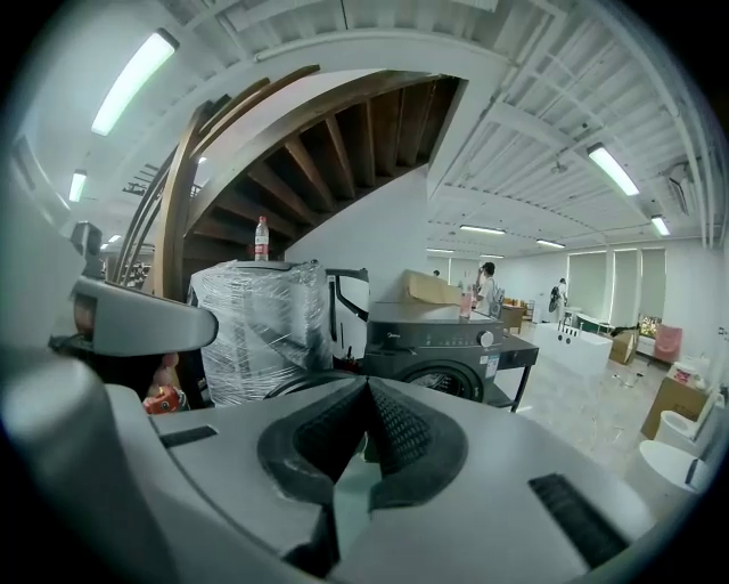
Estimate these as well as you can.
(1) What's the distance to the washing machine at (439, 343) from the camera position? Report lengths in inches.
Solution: 24.9 inches
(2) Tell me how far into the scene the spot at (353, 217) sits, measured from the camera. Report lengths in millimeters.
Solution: 1946 millimeters
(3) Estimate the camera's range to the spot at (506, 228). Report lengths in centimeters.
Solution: 362.7 centimeters
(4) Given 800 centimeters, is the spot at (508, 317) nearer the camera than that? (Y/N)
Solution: Y
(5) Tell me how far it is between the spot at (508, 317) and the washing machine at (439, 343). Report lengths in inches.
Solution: 188.5 inches
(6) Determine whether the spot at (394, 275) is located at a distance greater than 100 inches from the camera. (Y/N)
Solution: N
